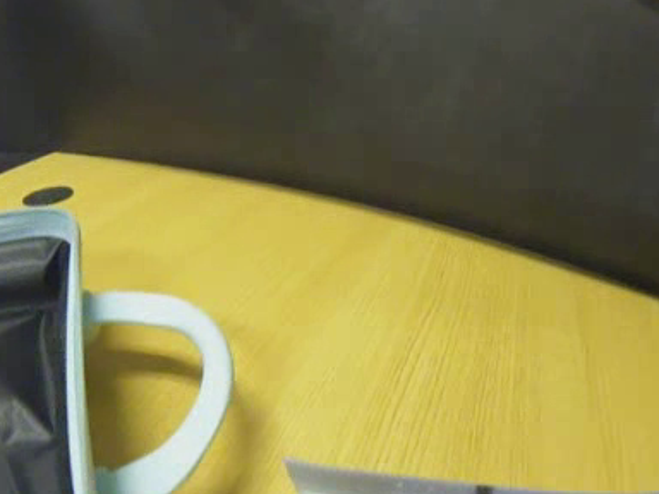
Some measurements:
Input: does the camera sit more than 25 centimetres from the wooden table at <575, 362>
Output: yes
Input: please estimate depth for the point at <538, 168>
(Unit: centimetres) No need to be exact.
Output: Its depth is about 47 centimetres.
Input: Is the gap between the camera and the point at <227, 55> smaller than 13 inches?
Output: no
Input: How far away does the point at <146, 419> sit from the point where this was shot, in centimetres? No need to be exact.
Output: About 26 centimetres from the camera.
